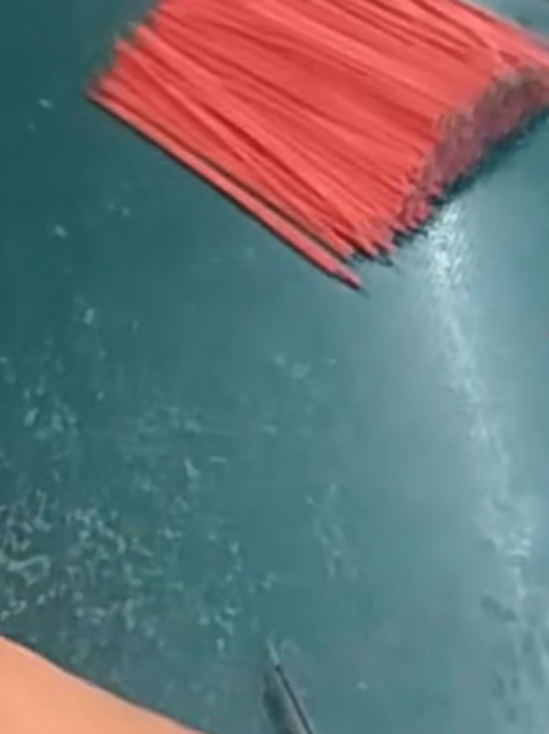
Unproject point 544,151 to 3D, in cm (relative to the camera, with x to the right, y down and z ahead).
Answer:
(6.6, -5.3, 29.5)

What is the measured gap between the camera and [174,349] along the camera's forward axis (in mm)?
238

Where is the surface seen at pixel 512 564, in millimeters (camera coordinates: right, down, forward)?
(41, 34, 214)

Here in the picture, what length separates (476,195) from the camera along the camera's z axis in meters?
0.281

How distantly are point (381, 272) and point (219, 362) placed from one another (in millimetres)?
46

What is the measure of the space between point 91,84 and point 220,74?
0.107 ft

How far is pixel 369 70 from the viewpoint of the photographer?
0.286 m

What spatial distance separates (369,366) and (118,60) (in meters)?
0.109

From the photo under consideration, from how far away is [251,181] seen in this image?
10.80 inches

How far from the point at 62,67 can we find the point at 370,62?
78 mm

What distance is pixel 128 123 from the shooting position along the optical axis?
285 millimetres

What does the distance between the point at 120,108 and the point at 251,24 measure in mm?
40

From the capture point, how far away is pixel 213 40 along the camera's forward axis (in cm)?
29.6

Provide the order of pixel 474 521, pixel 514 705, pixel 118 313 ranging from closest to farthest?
pixel 514 705, pixel 474 521, pixel 118 313

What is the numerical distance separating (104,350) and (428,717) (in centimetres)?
9.3

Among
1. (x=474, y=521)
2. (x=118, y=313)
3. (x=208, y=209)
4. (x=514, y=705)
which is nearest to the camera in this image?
(x=514, y=705)

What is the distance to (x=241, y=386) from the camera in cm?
23.5

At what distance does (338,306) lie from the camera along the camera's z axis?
0.252 meters

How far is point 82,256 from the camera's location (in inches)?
10.01

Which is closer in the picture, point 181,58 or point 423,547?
point 423,547

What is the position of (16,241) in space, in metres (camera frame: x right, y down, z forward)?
(-0.057, -0.028, 0.256)

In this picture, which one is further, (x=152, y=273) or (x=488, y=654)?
(x=152, y=273)

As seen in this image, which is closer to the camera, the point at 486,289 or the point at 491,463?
the point at 491,463
